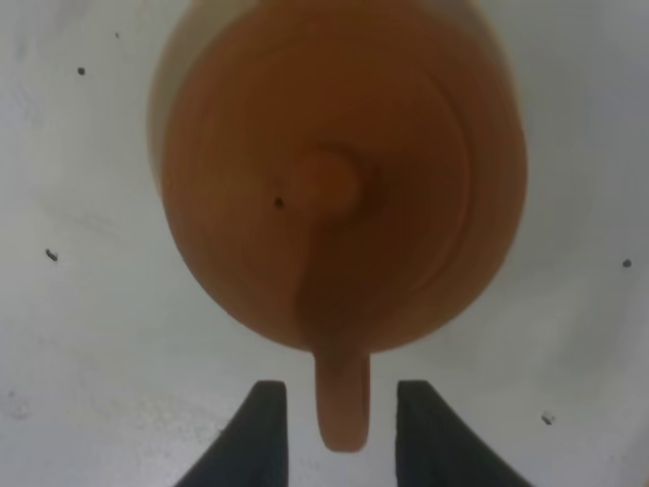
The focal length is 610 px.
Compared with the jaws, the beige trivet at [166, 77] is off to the left.
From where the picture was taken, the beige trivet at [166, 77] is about 177 mm away.
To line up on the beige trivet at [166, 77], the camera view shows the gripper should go up.
